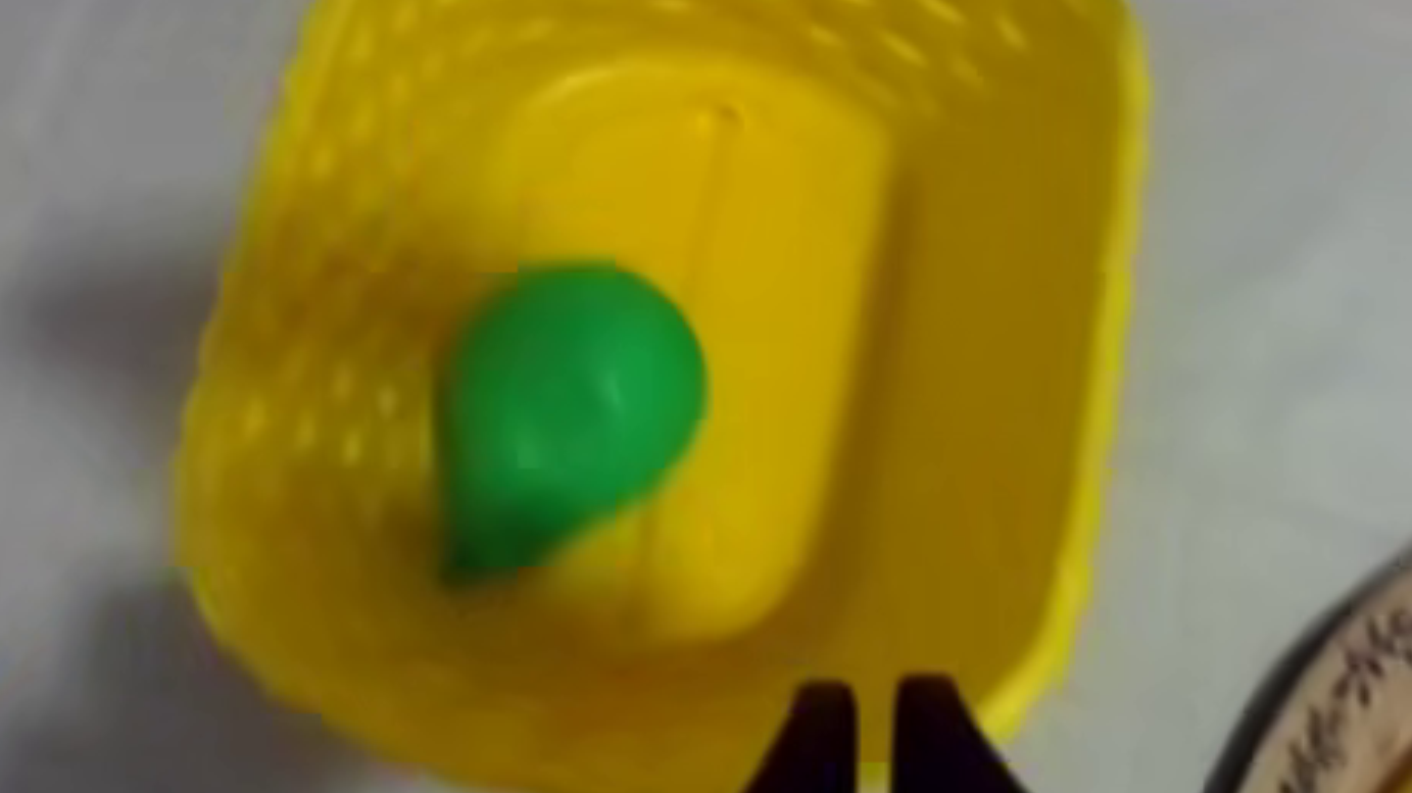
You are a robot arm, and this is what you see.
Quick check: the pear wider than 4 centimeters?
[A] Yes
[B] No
A
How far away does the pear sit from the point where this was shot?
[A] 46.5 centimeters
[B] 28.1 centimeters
B
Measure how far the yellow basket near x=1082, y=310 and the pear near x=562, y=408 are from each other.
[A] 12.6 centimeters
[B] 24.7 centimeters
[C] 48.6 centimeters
A
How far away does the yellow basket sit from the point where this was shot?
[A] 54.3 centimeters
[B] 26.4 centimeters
B
